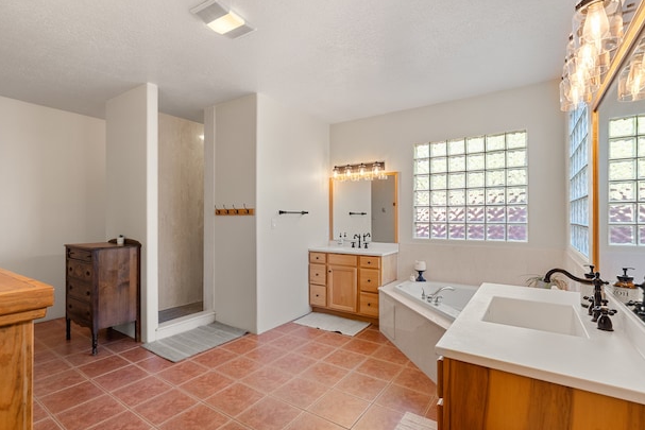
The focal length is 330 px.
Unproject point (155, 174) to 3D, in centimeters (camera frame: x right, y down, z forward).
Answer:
(-168, -41, 330)

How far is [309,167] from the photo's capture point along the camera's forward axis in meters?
4.35

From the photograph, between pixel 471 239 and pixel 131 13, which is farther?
pixel 471 239

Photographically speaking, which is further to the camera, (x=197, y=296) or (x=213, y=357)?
(x=197, y=296)

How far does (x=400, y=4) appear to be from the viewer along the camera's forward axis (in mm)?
2022

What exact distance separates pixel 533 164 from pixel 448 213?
0.97m

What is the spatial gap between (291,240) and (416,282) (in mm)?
1524

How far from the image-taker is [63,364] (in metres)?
2.75

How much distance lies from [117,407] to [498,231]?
12.1ft

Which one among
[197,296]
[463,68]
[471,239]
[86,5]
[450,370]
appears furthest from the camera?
[197,296]

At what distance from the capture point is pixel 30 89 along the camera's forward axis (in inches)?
131

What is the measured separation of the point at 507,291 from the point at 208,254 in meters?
3.17

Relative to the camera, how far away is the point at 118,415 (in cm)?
207

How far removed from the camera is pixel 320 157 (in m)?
4.57

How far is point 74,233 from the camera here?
13.5 feet

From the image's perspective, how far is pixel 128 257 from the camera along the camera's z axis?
323cm

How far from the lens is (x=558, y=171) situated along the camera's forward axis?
10.7 ft

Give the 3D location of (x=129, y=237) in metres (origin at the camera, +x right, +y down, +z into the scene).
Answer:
(-2.02, 0.23, 3.42)

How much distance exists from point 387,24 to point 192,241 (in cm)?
368

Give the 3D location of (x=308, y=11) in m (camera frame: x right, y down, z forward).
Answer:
(-0.09, -1.28, 2.07)

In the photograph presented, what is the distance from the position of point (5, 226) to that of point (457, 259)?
5.00 m

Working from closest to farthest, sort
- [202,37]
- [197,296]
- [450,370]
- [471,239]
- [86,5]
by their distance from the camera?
1. [450,370]
2. [86,5]
3. [202,37]
4. [471,239]
5. [197,296]
